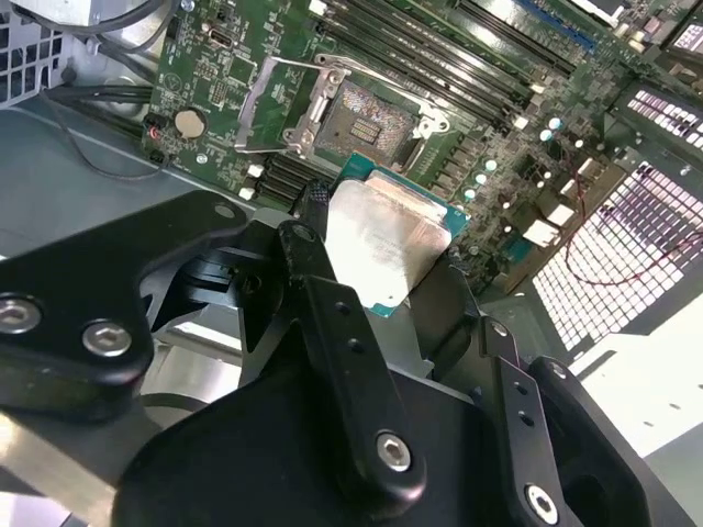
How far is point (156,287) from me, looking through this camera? That's 8.2 cm.
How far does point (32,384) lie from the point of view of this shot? Close to 5.4 cm.
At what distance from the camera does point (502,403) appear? Estimated at 8.5 cm.
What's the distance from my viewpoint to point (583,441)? 9.7 cm.
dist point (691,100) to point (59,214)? My estimate is 35.4 cm.
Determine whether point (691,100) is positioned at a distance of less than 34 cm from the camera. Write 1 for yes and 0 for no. 1
